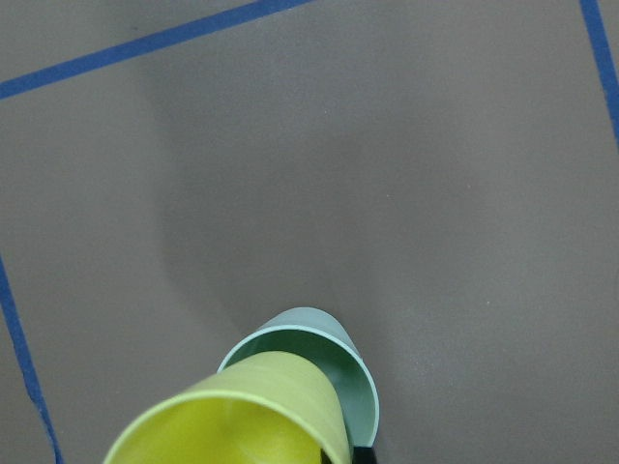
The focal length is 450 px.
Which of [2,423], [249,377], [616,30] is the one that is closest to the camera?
[249,377]

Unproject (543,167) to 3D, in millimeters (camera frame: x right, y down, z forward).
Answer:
(143, -39, 274)

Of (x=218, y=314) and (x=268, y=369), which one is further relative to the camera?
(x=218, y=314)

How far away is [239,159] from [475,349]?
0.629 feet

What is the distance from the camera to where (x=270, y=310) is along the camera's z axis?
0.940 feet

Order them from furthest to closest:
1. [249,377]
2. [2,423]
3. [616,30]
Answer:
[2,423]
[616,30]
[249,377]

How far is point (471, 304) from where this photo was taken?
0.28 metres

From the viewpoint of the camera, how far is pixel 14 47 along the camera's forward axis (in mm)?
283

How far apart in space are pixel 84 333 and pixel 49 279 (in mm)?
42

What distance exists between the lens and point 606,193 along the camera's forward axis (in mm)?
273

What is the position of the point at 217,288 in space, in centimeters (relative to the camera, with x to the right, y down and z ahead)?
(-6.0, 3.7, 28.7)

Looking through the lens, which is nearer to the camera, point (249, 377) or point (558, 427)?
point (249, 377)

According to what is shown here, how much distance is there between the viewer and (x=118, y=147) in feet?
0.93

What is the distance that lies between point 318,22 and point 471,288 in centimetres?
19.1

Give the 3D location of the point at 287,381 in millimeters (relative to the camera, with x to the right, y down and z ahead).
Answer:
(-7, 50, 147)

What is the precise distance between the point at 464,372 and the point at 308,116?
19.0 cm

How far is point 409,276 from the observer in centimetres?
28.2

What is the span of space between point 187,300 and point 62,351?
0.299 feet

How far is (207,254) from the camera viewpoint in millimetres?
286

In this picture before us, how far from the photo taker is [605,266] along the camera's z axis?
276 mm

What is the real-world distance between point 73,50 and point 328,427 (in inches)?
10.81

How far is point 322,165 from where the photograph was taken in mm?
279

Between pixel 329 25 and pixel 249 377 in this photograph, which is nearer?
pixel 249 377
